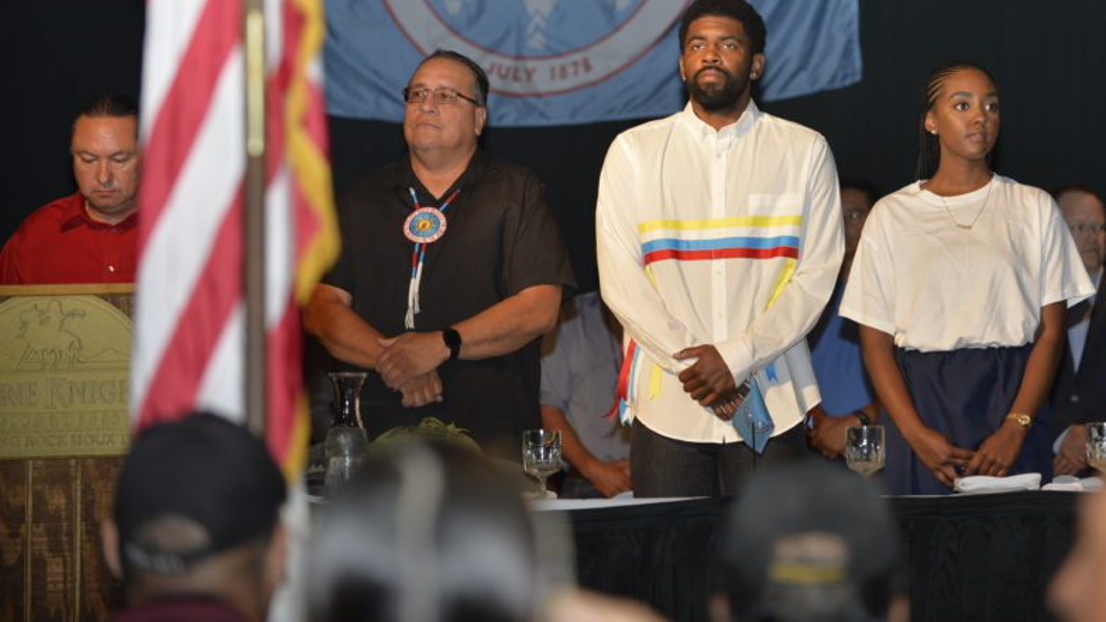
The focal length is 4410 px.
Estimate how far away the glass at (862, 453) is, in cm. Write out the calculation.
Endpoints: (866, 424), (866, 476)
Physical span ≈ 11.3 cm
Span in pixels = 476 - 424 = 52 px
Distance = focal length · physical span / span in pixels = 4410 · 11.3 / 52 = 958.3 cm
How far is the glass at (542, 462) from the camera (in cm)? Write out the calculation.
Endpoints: (544, 427), (547, 495)
Physical span ≈ 14.9 cm
Span in pixels = √((547 - 544)² + (495 - 427)²) = 68 px
Distance = focal length · physical span / span in pixels = 4410 · 14.9 / 68 = 966.3 cm
